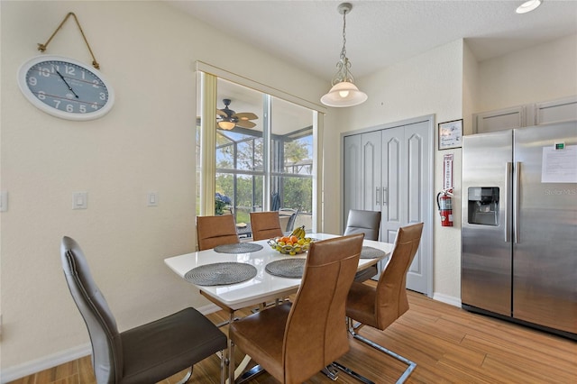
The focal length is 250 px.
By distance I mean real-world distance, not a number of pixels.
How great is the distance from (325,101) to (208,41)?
136 centimetres

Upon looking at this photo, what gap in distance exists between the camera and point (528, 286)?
88.4 inches

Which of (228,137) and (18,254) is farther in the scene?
(228,137)

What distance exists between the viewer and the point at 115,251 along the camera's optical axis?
1.98 m

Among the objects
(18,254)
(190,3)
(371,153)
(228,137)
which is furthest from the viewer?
(371,153)

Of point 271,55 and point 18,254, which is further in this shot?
point 271,55

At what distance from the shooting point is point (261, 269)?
1531mm

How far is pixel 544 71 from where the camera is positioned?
2.73 meters

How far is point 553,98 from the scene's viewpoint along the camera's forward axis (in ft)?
8.66

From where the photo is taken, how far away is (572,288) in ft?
6.73

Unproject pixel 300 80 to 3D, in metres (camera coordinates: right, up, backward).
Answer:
(0.16, 1.50, -3.43)

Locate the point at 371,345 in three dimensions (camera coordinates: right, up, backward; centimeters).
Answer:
(65, -119, -197)

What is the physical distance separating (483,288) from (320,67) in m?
3.13

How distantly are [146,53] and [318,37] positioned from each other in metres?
1.69

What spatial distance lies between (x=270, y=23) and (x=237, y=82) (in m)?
0.65

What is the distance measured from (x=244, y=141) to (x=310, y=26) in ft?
4.51

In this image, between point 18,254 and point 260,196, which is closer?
point 18,254

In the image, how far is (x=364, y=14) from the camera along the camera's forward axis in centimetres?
232

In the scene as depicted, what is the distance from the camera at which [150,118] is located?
215 cm

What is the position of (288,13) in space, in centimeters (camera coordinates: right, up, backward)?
(0, 164, -232)

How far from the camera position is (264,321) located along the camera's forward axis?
1412 mm

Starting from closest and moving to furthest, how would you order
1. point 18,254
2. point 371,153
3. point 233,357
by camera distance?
point 233,357, point 18,254, point 371,153

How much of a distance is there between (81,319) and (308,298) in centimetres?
184
